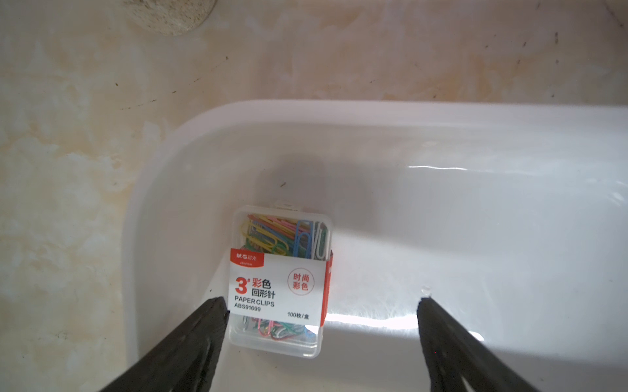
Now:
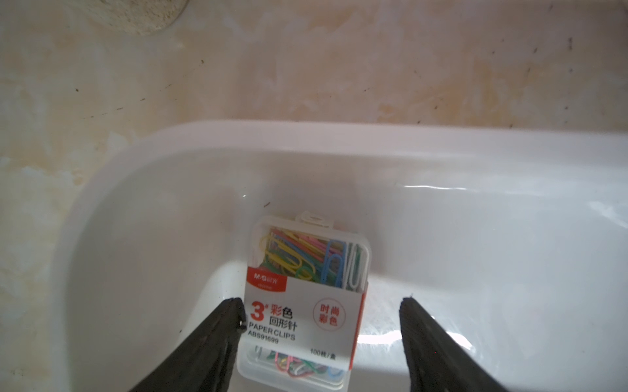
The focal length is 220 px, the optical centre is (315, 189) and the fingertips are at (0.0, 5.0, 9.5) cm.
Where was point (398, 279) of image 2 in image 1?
[391, 256]
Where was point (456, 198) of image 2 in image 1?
[454, 178]
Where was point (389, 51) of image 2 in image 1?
[392, 46]
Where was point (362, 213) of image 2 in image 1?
[366, 191]
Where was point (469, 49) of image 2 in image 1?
[464, 44]
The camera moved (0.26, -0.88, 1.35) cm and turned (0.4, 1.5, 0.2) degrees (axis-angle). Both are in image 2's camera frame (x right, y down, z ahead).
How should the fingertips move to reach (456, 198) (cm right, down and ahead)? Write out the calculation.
Same point in image 1: (454, 178)
Lens distortion: small
With the camera's turn undone = (454, 178) rotated by (-0.4, -1.5, -0.2) degrees = (446, 179)
Parallax in y = 179 - 198 = -19 px
Pixels from centre = 179 - 189 = -10 px
Depth = (focal length * move down - pixels from centre * move ahead) / parallax = (220 * (-0.88) - (-10) * 1.35) / (-19) = (-193.6 - (-13.5)) / (-19) = -180.1 / (-19) = 9.5 cm
Right of the camera = (x - centre x) * depth / focal length = (456 - 315) * 9.5 / 220 = 6.1 cm
Down from the camera = (y - centre y) * depth / focal length = (198 - 189) * 9.5 / 220 = 0.4 cm
From the fingertips = (right, down, depth) - fingertips = (6.1, 0.4, 9.5) - (0.0, 5.0, 9.5) = (6.1, -4.6, 0.0) cm
Between the fingers? no
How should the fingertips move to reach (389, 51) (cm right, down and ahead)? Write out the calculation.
Same point in image 1: (392, 46)
Lens distortion: small
With the camera's turn undone = (392, 46) rotated by (-0.4, -1.5, -0.2) degrees = (385, 49)
Parallax in x = 385 - 389 = -4 px, too small to triangulate
Depth ~ 9.8 cm
Right of the camera ~ 3.3 cm
Down from the camera ~ -5.8 cm
From the fingertips = (right, down, depth) - fingertips = (3.3, -5.8, 9.8) - (0.0, 5.0, 9.5) = (3.3, -10.8, 0.3) cm
Between the fingers? no
